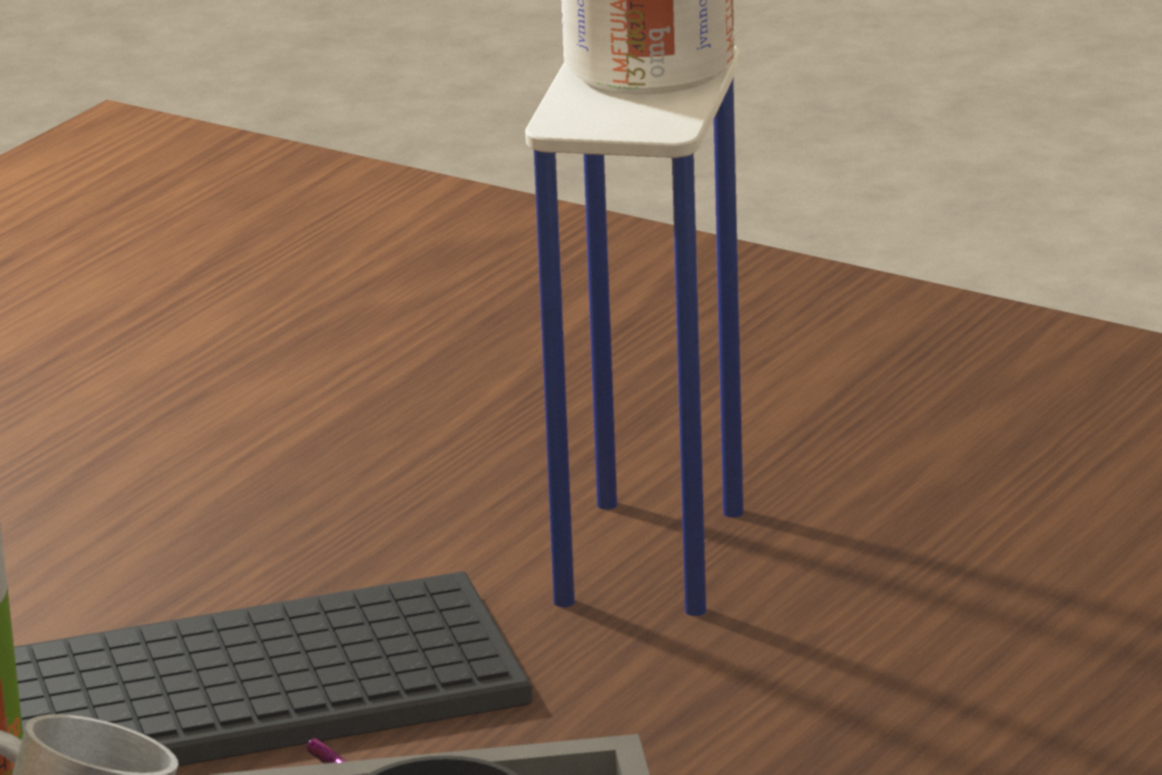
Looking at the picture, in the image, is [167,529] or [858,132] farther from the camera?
[858,132]

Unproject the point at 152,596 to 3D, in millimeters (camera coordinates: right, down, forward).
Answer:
(-229, 112, 2292)

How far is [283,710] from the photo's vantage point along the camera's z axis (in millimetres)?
2142

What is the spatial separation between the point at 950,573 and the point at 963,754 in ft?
0.62

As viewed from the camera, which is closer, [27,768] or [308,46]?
[27,768]

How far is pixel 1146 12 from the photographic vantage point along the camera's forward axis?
5.36 meters

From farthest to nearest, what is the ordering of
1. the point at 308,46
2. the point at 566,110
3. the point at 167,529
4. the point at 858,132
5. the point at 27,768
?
the point at 308,46 → the point at 858,132 → the point at 167,529 → the point at 566,110 → the point at 27,768

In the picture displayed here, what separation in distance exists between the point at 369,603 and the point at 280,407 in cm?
28.5

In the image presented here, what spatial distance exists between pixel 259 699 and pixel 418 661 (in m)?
0.09

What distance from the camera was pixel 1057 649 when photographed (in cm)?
220.4

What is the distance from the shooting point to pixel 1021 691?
7.107ft

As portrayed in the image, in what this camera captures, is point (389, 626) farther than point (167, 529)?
No

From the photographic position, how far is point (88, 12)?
216.57 inches

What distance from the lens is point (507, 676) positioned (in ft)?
7.12

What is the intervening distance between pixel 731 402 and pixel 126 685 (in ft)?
1.23

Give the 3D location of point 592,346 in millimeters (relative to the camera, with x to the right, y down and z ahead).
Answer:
(6, -22, 2325)

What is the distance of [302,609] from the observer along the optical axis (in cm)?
223.7

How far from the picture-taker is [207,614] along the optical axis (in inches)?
88.27

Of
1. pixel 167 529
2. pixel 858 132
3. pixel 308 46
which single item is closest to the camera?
pixel 167 529

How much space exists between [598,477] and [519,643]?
159mm

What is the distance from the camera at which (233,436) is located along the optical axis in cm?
246.7

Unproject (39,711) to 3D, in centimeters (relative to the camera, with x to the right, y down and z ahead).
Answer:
(-27.2, 16.2, 215.0)

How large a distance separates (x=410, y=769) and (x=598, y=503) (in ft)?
1.61
